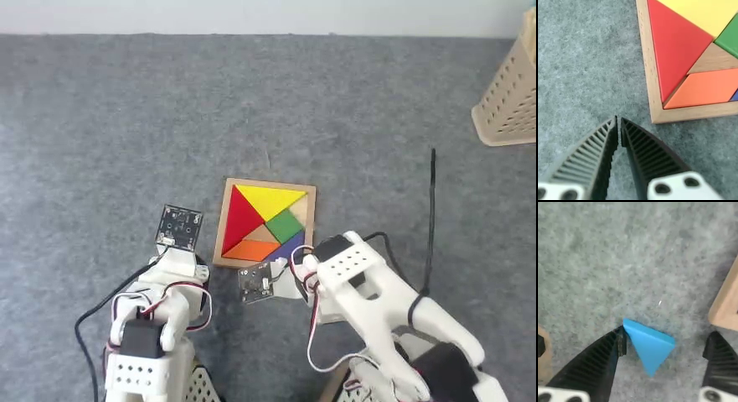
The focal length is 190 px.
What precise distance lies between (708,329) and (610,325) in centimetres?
6.0

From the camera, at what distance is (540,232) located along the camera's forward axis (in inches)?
3.70

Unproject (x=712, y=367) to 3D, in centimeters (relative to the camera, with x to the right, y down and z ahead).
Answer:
(3.4, 3.0, 8.8)

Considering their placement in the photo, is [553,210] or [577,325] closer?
[553,210]

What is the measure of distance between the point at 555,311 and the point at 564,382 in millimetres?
51

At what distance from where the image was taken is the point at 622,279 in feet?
0.339

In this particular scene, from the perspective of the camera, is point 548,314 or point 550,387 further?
point 548,314

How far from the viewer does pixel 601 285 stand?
0.348 feet

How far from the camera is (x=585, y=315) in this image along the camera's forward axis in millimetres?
117

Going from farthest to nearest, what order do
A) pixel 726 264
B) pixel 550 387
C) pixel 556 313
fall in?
pixel 556 313, pixel 726 264, pixel 550 387

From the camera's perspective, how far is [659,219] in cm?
8.7

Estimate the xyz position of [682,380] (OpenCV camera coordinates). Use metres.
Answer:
(0.032, 0.056, 0.138)

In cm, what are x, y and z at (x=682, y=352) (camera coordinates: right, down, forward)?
(2.9, 3.3, 12.5)

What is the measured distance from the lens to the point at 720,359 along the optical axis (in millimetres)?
93

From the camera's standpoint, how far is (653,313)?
0.113 meters

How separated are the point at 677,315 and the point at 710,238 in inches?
1.79

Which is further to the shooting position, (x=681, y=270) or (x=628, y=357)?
(x=628, y=357)

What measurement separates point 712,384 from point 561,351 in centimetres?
9.9

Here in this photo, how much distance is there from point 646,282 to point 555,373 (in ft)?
0.334

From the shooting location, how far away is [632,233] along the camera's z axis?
3.58 inches

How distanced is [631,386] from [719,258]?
108mm

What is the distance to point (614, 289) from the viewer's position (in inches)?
4.20

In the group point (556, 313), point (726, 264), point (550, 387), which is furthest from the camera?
point (556, 313)
